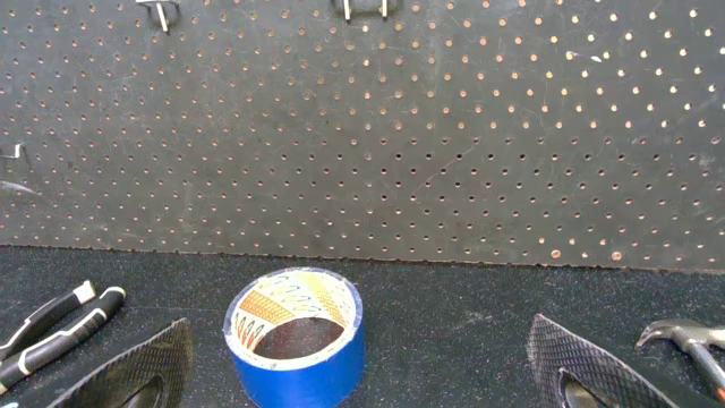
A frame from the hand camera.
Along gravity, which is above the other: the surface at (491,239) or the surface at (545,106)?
surface at (545,106)
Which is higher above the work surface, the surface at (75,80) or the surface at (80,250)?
surface at (75,80)
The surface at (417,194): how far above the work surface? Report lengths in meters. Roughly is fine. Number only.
0.07
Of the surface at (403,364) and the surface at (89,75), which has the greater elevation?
surface at (89,75)
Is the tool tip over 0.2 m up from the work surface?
No.
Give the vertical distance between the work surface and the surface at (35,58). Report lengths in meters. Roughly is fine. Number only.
0.20
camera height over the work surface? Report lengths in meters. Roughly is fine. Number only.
0.23
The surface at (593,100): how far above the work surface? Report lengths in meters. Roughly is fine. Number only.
0.15
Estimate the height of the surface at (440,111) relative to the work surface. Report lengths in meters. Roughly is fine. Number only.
0.14
